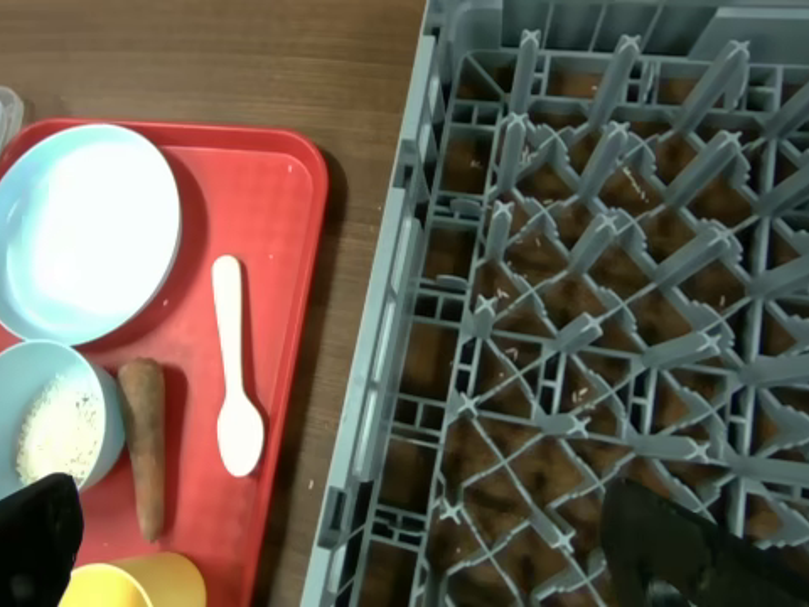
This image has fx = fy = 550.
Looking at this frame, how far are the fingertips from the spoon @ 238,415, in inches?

about 11.7 in

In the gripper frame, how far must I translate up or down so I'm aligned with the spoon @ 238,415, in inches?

down: 6.2 in

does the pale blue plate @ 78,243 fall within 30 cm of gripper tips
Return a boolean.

false

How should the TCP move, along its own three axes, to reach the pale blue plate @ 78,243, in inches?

left: 8.6 in; down: 2.8 in; forward: 13.9 in

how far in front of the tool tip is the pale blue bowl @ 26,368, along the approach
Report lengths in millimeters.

about 277 mm

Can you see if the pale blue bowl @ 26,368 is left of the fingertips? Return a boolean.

true

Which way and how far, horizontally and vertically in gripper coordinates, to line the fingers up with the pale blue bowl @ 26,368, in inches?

left: 9.4 in; down: 5.6 in

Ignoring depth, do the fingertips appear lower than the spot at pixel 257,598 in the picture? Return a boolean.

false

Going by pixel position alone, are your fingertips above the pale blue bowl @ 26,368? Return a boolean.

false

